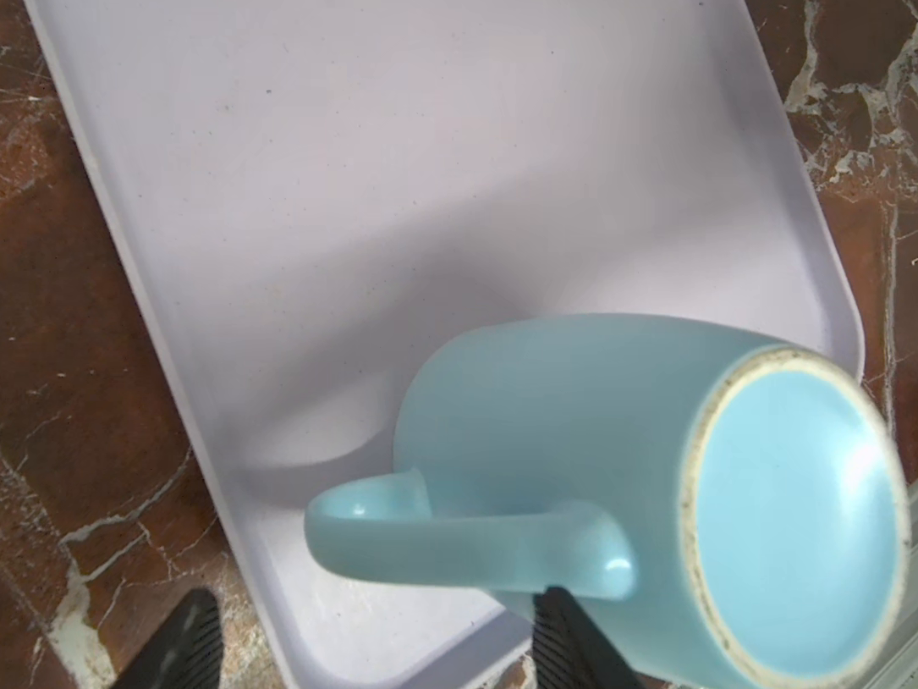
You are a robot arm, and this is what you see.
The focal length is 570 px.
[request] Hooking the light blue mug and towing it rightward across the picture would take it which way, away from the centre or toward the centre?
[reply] away from the centre
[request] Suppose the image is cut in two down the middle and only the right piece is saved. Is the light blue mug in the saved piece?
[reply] yes
